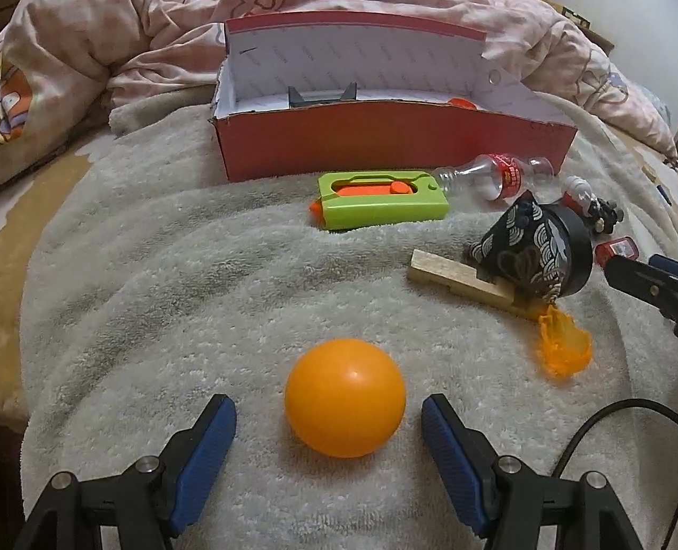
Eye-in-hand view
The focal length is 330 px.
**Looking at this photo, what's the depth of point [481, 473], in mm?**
65 mm

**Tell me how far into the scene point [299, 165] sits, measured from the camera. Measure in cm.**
19.5 cm

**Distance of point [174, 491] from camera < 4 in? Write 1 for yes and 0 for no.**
1

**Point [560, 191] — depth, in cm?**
22.2 cm

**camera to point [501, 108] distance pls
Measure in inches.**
11.5 in

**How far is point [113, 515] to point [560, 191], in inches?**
12.8 in

